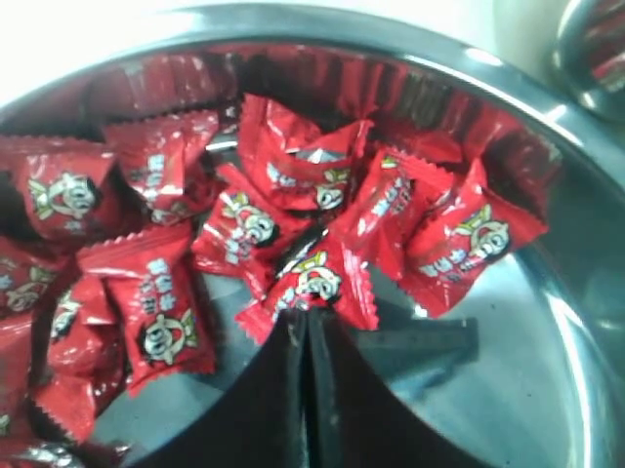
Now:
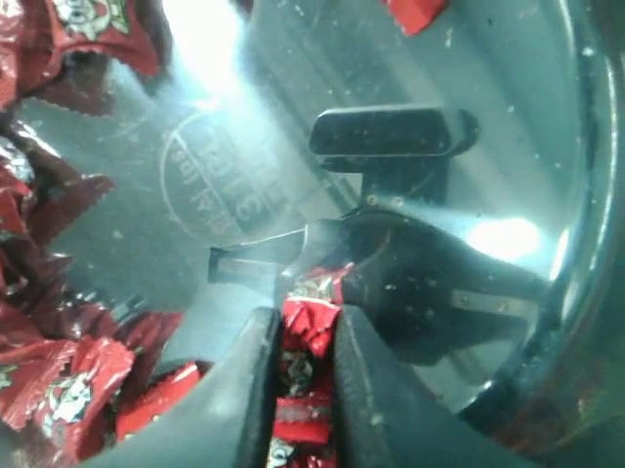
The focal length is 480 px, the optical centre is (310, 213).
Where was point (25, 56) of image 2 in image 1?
[97, 376]
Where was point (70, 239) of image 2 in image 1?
out of view
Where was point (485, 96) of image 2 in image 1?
[498, 363]
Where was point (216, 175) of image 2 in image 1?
hidden
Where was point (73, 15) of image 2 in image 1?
[155, 347]
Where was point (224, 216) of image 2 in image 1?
out of view
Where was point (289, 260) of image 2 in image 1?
out of view
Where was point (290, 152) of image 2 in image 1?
hidden
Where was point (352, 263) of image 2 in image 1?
out of view
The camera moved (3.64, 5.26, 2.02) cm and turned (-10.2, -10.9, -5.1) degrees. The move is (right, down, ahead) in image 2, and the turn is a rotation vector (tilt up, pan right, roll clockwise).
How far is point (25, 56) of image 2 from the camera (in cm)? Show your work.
Match in image 1: (97, 376)
Lens distortion: small
Corrected for the turn = (97, 376) rotated by (10.2, 10.9, 5.1) degrees = (196, 265)
Shift in y = 265 - 56 = 209 px
Pixels from centre = 265 - 213 = 52 px
Depth = (focal length * move down - pixels from centre * move ahead) / shift = (480 * 5.26 - 52 * 2.02) / 209 = (2524.8 - 105.04) / 209 = 2419.76 / 209 = 11.6 cm
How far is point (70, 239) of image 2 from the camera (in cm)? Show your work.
Match in image 1: out of view, so can't triangulate
Depth by eye ~ 14.3 cm
